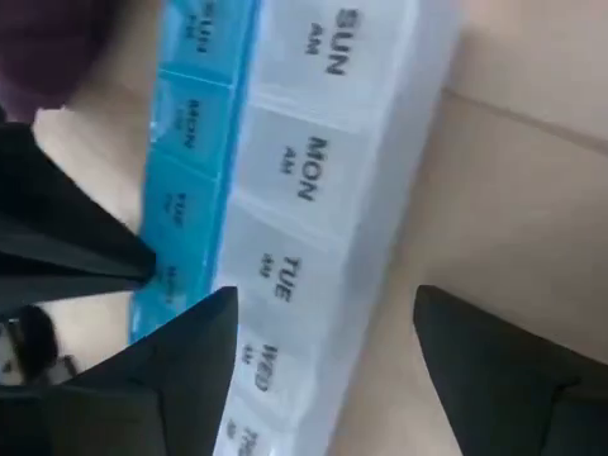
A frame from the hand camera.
Could you tell me the side and height adjustment to line the gripper up with the organizer seen at (283, 165) in meters? Tell me briefly.
Answer:
0.012 m to the left and 0.035 m up should do it.
